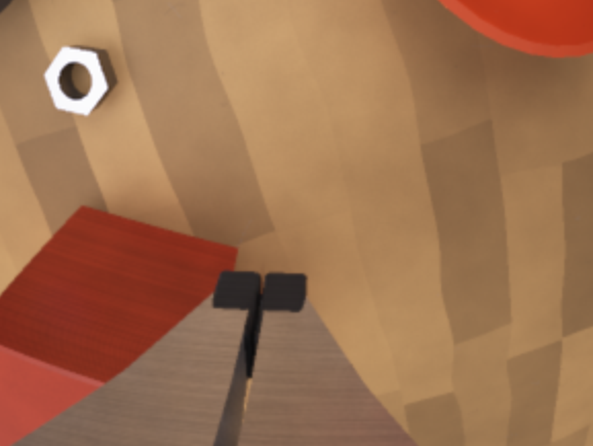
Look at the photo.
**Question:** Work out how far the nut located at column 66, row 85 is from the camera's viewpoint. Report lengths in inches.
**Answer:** 5.1 in.

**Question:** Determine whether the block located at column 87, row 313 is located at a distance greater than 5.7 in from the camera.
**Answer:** No.

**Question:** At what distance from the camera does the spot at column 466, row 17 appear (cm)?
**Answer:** 9.4 cm.

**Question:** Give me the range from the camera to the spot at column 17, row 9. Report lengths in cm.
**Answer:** 12.3 cm.

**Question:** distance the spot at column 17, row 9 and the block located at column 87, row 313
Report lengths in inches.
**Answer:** 4.0 in.

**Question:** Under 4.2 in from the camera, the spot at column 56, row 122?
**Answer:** No.

